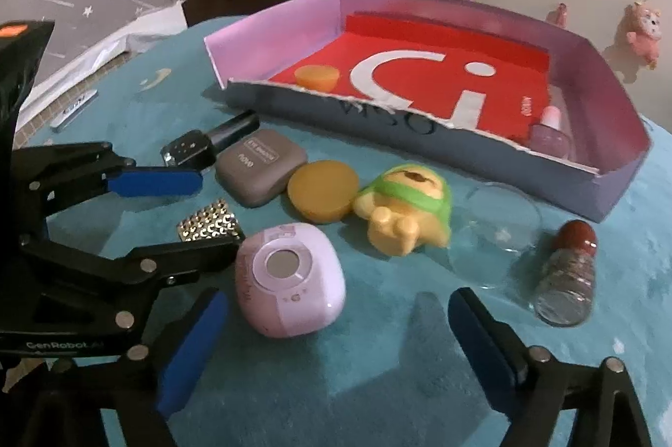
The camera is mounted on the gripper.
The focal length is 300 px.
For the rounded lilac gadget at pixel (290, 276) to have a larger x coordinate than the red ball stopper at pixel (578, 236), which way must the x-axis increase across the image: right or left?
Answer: left
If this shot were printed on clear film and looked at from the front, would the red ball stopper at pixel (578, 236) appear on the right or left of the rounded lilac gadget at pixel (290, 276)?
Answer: right
